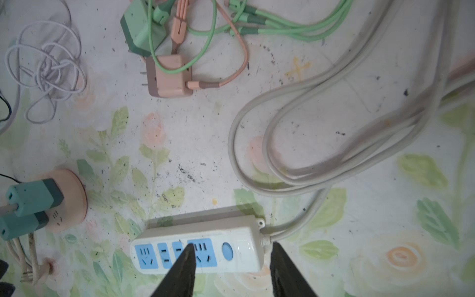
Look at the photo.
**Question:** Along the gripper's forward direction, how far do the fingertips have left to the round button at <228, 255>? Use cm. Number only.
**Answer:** 6.1

